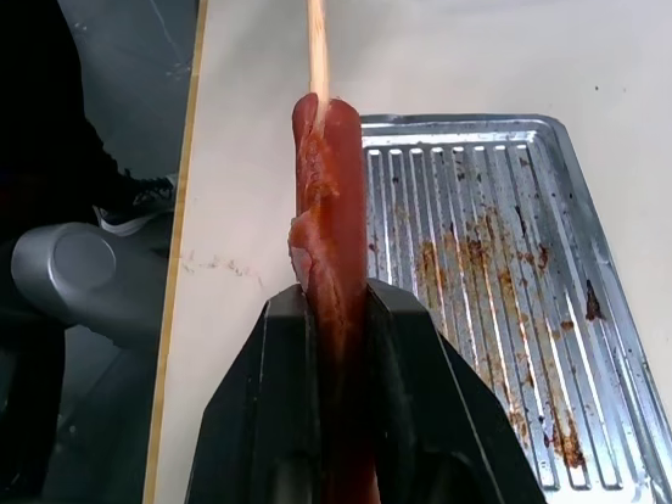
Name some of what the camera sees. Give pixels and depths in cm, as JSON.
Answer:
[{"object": "sausage", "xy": [331, 207], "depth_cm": 9.2}]

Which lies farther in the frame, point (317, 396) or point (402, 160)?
point (402, 160)

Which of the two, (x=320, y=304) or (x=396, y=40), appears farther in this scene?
(x=396, y=40)

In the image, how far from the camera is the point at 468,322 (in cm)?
23.8

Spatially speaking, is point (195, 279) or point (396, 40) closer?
point (195, 279)

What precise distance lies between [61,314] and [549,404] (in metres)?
0.372

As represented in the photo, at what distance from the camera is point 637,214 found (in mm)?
272

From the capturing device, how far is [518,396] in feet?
0.723

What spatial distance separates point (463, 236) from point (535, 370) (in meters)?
0.075

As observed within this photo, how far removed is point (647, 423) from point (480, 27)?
0.883ft

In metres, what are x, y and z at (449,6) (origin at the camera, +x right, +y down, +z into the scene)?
(0.083, -0.179, 0.355)

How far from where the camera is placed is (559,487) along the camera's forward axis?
0.204 m

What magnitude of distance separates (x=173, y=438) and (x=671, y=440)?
0.724ft

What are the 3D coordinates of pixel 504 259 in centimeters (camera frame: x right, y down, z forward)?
(8.7, 0.4, 25.2)

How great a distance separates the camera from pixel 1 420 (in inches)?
12.85

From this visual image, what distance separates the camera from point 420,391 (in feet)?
0.207

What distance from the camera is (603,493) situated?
20.3 cm

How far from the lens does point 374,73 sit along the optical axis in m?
0.328
